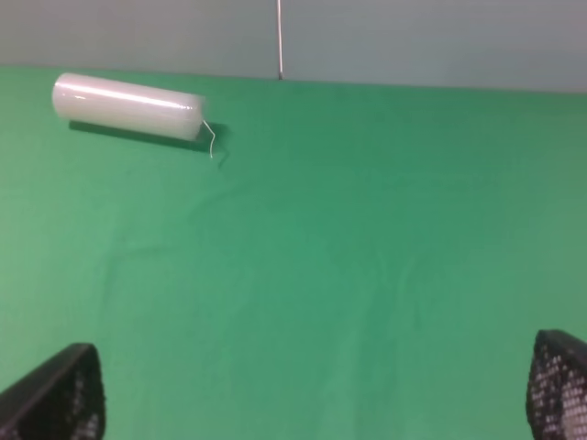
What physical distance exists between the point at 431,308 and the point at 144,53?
45.6 cm

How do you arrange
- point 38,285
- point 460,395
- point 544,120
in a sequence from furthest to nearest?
point 544,120 > point 38,285 > point 460,395

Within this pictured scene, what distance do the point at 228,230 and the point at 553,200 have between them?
325 mm

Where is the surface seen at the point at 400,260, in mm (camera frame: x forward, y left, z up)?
(500, -95, -35)

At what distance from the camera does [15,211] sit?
0.522 m

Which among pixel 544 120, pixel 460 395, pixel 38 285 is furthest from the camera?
pixel 544 120

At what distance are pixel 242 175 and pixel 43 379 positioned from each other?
48.3 centimetres

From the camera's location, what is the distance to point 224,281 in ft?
1.557

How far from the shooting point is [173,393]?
1.322ft

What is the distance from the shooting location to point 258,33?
0.654 m

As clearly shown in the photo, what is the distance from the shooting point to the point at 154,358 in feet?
1.383

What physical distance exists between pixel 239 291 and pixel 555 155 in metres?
0.384

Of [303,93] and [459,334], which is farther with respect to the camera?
[303,93]

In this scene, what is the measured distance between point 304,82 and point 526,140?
26.8 centimetres

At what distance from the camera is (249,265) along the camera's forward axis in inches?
19.23

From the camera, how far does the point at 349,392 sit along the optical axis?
0.409 meters

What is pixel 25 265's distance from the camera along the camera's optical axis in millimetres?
479

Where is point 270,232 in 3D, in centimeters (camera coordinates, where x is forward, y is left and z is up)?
(51.7, 2.3, -1.0)

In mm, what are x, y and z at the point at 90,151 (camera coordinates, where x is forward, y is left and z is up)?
(585, 212, 73)

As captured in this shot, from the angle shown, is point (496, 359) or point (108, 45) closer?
point (496, 359)

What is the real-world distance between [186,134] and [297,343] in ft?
0.858

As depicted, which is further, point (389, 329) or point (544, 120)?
point (544, 120)

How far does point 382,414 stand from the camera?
1.308ft
